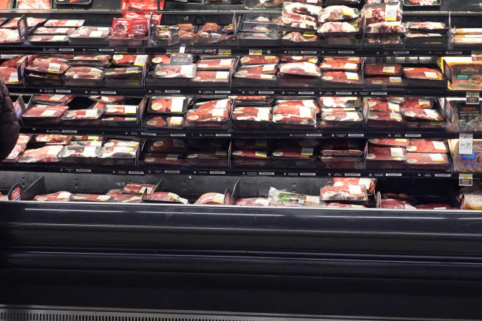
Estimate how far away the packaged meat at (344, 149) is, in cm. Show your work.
Edge pixels: (320, 148), (364, 148)
True size ≈ 27.4 cm
Apparent size = 364 - 320 = 44 px
Focal length ≈ 750 px
Depth = focal length * true size / apparent size = 750 * 27.4 / 44 = 467.0 cm
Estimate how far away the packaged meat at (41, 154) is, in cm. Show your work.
Edge pixels: (18, 161), (63, 147)
True size ≈ 30.9 cm
Apparent size = sqrt((63 - 18)^2 + (161 - 147)^2) = 47 px
Depth = focal length * true size / apparent size = 750 * 30.9 / 47 = 493.1 cm
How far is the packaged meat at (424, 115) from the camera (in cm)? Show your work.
Edge pixels: (401, 113), (441, 115)
True size ≈ 25.1 cm
Apparent size = sqrt((441 - 401)^2 + (115 - 113)^2) = 40 px
Depth = focal length * true size / apparent size = 750 * 25.1 / 40 = 470.6 cm
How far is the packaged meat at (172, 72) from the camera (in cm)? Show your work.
Edge pixels: (153, 71), (196, 71)
True size ≈ 27.6 cm
Apparent size = 196 - 153 = 43 px
Depth = focal length * true size / apparent size = 750 * 27.6 / 43 = 481.4 cm
